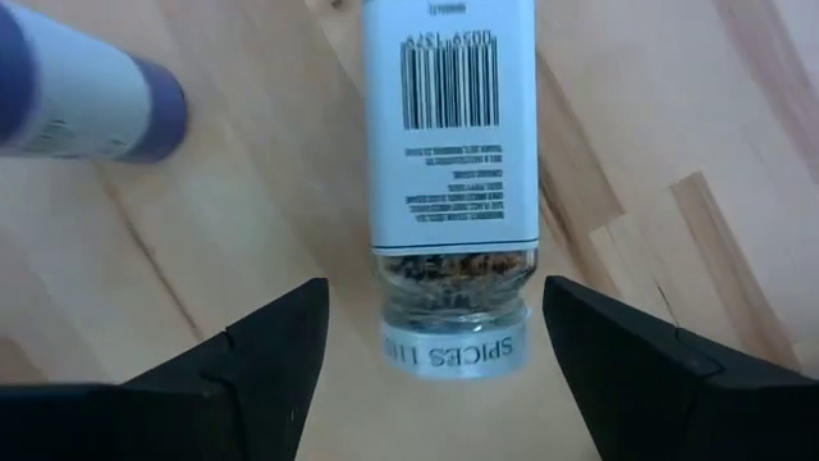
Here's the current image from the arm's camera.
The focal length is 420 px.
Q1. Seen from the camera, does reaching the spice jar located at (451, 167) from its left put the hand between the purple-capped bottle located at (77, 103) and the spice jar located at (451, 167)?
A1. yes

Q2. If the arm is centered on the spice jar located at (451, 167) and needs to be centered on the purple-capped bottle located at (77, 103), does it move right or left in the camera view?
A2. left

